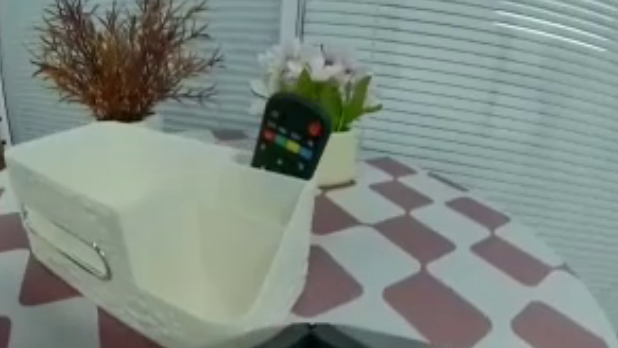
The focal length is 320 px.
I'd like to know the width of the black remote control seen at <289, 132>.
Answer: Approx. 47 millimeters
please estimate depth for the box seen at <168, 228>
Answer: Approx. 188 millimeters
